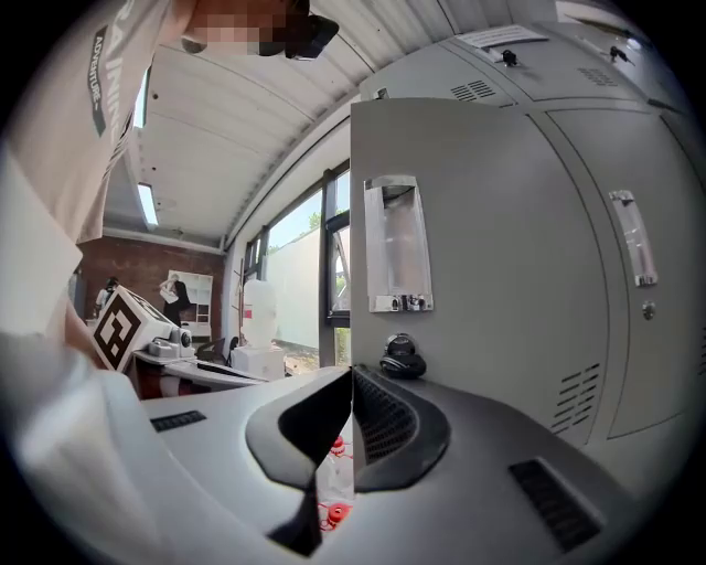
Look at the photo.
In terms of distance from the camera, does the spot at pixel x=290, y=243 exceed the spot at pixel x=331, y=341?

yep

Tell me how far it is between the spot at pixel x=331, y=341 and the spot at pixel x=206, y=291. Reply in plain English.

The vector from the spot at pixel x=331, y=341 to the spot at pixel x=206, y=291 has a length of 12.0 ft.

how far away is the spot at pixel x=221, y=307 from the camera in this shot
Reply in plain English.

The distance between the lens and the spot at pixel x=221, y=307 is 10.9 ft.

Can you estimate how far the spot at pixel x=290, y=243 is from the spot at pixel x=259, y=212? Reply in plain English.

The 3D distance between the spot at pixel x=259, y=212 and the spot at pixel x=290, y=243 comes to 2.8 ft.

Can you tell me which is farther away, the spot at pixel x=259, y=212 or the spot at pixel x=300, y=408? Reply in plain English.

Looking at the spot at pixel x=259, y=212 and the spot at pixel x=300, y=408, the one further back is the spot at pixel x=259, y=212.

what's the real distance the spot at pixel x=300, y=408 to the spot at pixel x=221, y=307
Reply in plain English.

Straight-line distance, the spot at pixel x=300, y=408 to the spot at pixel x=221, y=307: 14.8 ft.

